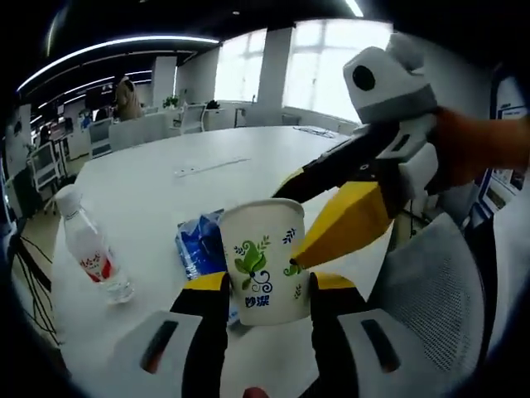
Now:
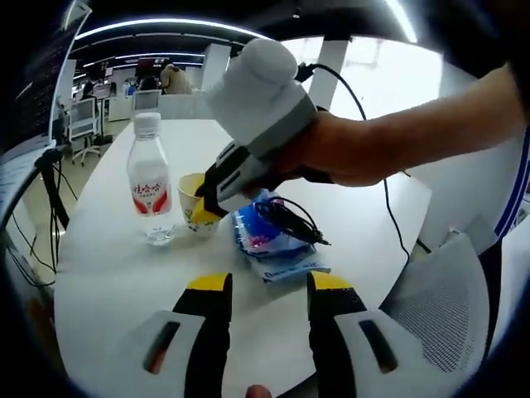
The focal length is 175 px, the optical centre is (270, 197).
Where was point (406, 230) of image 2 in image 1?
hidden
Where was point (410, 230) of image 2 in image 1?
hidden
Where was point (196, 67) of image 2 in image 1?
[146, 84]
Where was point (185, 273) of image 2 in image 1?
hidden
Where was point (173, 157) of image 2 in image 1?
[124, 197]
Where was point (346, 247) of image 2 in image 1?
hidden
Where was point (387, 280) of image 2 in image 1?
[366, 282]
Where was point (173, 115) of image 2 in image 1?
[124, 144]
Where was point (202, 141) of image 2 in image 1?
[151, 169]
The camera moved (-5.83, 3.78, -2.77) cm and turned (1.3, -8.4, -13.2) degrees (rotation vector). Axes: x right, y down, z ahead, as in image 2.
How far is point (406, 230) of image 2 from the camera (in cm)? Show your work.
In image 1: hidden, so can't triangulate
Estimated depth ≈ 41.7 cm
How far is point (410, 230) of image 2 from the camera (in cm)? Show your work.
In image 1: hidden, so can't triangulate
Estimated depth ≈ 43.0 cm
